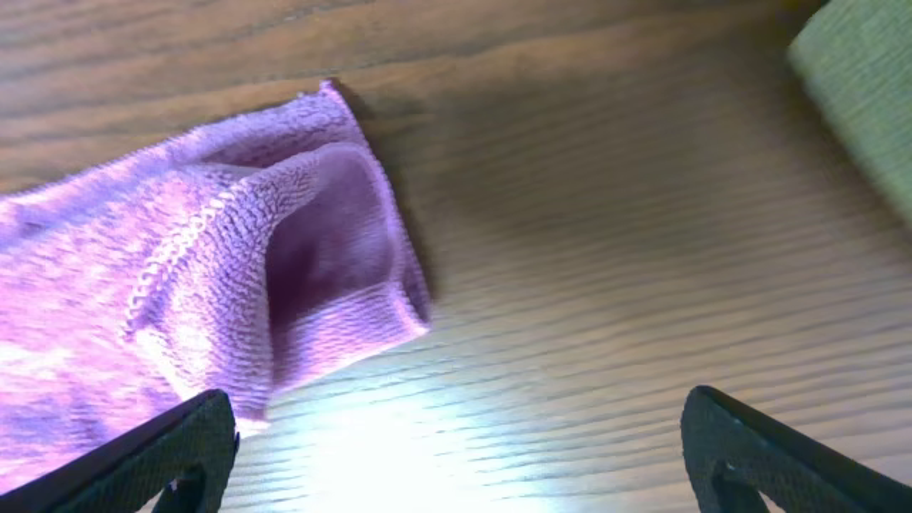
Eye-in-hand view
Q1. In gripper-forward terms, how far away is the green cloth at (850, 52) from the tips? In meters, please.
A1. About 0.080 m along the axis.

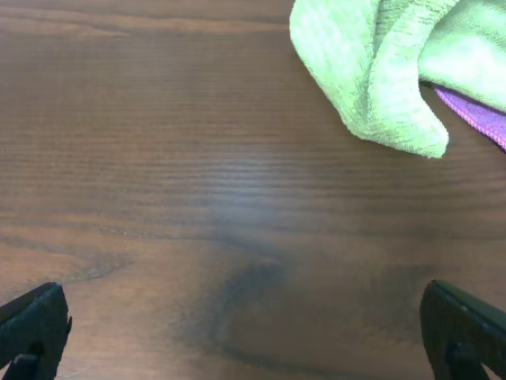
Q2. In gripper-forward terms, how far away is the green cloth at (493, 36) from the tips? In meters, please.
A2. About 0.168 m along the axis.

